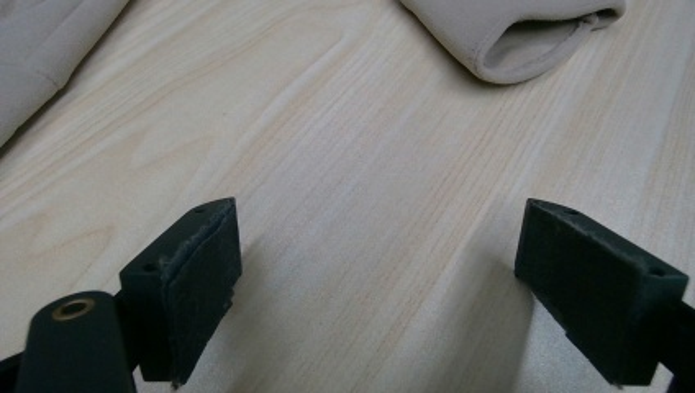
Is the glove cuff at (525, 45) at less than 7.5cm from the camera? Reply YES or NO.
NO
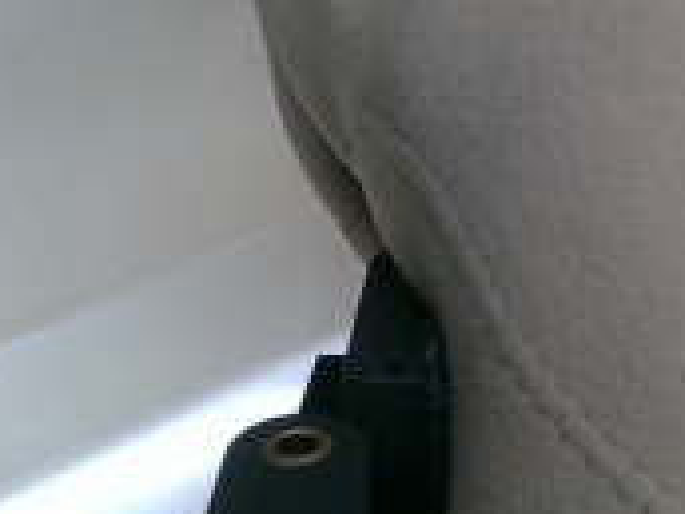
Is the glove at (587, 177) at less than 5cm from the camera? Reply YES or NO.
NO
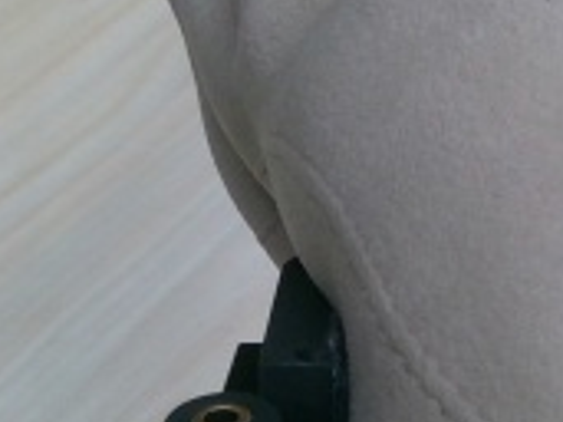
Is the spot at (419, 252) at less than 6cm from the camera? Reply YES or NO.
NO
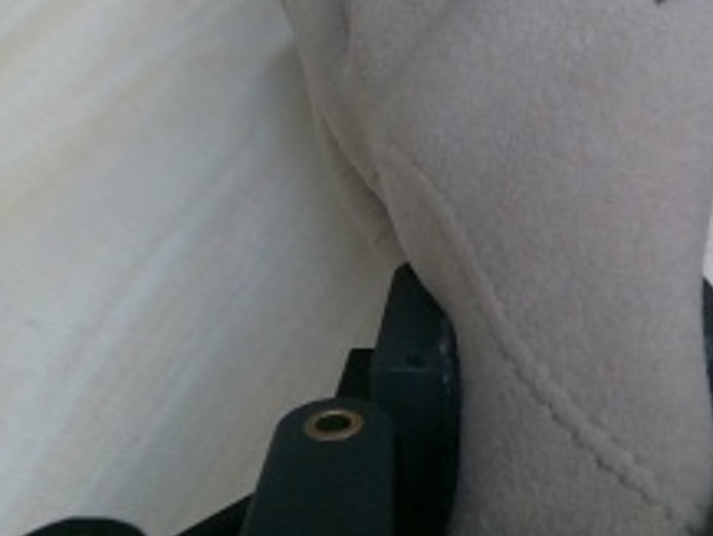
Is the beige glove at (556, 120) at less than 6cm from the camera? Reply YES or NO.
NO
